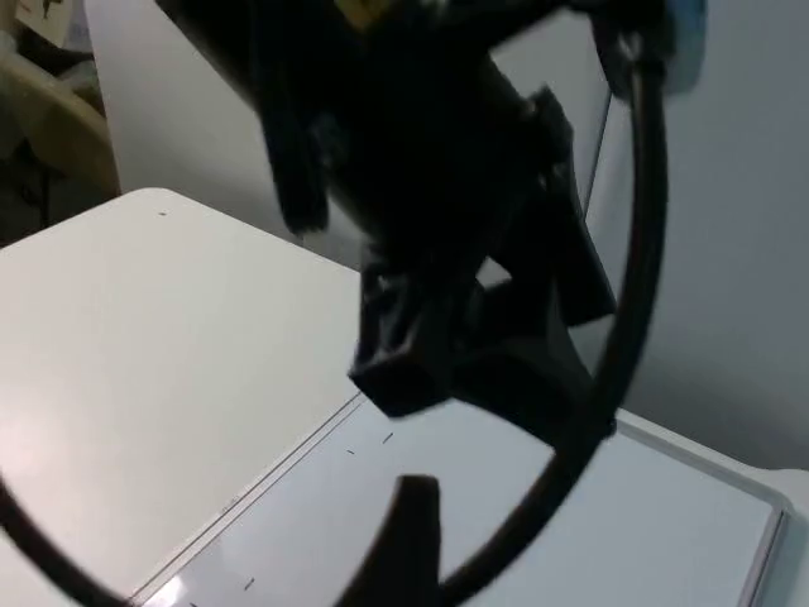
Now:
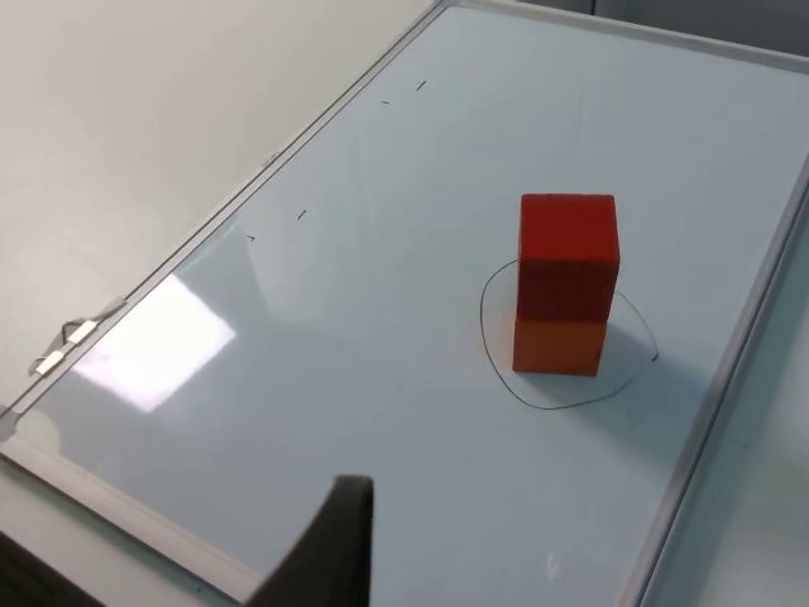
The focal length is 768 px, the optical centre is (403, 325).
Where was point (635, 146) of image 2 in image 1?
[581, 548]
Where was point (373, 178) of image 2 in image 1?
[327, 542]
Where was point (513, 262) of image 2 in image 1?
out of view
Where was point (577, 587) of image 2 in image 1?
out of view
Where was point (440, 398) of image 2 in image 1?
out of view
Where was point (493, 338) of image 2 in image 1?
out of view
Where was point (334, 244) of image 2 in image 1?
out of view
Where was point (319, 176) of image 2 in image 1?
[274, 529]
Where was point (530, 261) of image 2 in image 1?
out of view
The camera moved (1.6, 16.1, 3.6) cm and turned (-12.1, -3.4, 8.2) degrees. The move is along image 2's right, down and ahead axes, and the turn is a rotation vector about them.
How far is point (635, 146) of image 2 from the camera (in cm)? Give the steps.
Same point in image 1: (581, 548)
Lens distortion: small
Corrected for the turn = (581, 548) rotated by (12.1, 3.4, -8.2) degrees = (641, 353)
Parallax in y = 353 - 146 = 207 px
Pixels from centre = 353 - 325 = 28 px
Depth = (focal length * move down - pixels from centre * move ahead) / parallax = (768 * 16.1 - 28 * 3.6) / 207 = (12364.8 - 100.8) / 207 = 12264 / 207 = 59.2 cm
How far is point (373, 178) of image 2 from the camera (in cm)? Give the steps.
Same point in image 1: (327, 542)
Lens distortion: small
Corrected for the turn = (327, 542) rotated by (12.1, 3.4, -8.2) degrees = (394, 379)
Parallax in y = 379 - 178 = 201 px
Pixels from centre = 379 - 325 = 54 px
Depth = (focal length * move down - pixels from centre * move ahead) / parallax = (768 * 16.1 - 54 * 3.6) / 201 = (12364.8 - 194.4) / 201 = 12170.4 / 201 = 60.5 cm
